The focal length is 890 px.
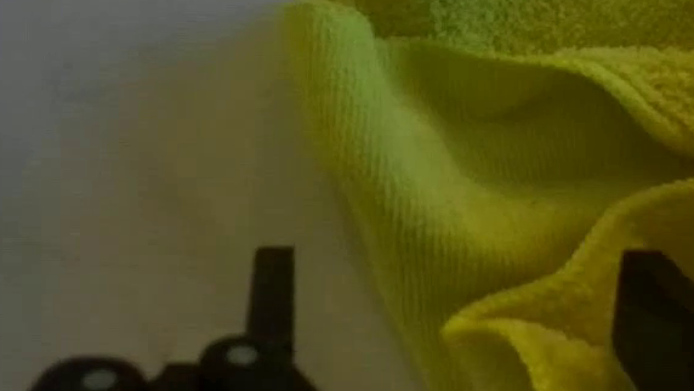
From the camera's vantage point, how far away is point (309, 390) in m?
0.113

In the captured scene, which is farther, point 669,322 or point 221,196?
point 221,196

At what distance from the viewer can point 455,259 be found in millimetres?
219

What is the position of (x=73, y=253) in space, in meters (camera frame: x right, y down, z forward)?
(-0.076, 0.016, 0.243)

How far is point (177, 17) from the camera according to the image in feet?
0.761

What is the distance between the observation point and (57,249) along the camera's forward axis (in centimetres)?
24.3

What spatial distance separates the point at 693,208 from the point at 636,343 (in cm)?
6.4

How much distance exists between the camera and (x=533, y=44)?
22.5cm

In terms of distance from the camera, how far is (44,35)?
234 millimetres

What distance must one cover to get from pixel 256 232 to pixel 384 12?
67mm

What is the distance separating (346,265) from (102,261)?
67 mm

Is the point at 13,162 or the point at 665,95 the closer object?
the point at 665,95

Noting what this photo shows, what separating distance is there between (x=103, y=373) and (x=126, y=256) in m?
0.133

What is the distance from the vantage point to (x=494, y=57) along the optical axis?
0.215 metres

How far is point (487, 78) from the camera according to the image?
22.0 cm

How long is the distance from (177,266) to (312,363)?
46mm

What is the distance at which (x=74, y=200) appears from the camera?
24.1 centimetres

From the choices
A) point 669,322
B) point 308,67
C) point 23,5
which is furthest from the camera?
point 23,5

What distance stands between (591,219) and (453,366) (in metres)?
0.051

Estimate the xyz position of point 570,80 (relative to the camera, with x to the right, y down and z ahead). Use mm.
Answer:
(54, -28, 217)

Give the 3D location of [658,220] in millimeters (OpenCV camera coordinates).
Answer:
(73, 6, 215)

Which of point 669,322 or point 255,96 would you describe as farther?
point 255,96

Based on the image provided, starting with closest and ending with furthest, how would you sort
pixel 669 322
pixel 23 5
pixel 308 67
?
1. pixel 669 322
2. pixel 308 67
3. pixel 23 5
